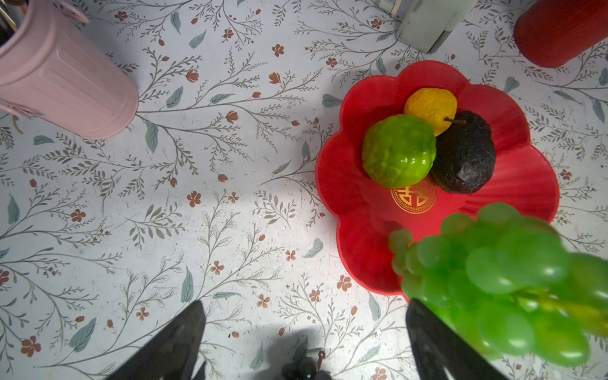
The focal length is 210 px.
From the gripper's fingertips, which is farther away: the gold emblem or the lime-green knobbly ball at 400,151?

the gold emblem

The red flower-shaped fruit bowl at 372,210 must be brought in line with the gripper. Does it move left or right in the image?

left

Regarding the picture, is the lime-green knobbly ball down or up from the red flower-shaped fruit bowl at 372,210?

up

